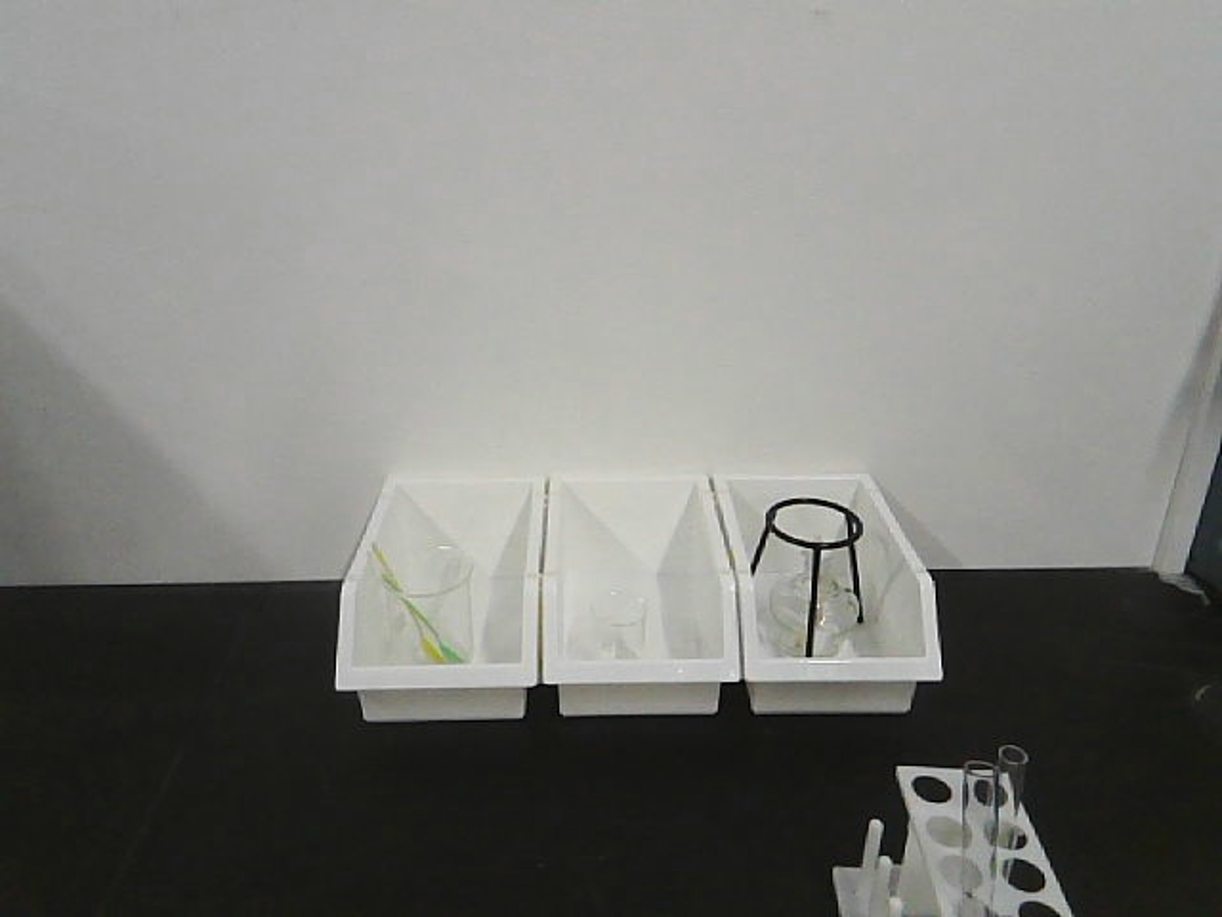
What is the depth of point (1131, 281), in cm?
85.1
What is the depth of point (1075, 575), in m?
0.97
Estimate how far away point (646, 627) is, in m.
0.87
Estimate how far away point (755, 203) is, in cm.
81.2
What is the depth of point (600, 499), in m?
0.91
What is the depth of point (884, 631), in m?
0.83
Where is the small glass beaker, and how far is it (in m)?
(621, 612), 0.880 m
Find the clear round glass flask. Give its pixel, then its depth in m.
(785, 633), 0.839 m
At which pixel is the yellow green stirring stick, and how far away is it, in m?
(428, 639), 0.840 m
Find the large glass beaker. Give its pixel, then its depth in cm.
(419, 591), 91.9 cm
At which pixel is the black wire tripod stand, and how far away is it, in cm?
(844, 543), 92.5 cm
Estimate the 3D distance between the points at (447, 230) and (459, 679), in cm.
37.9
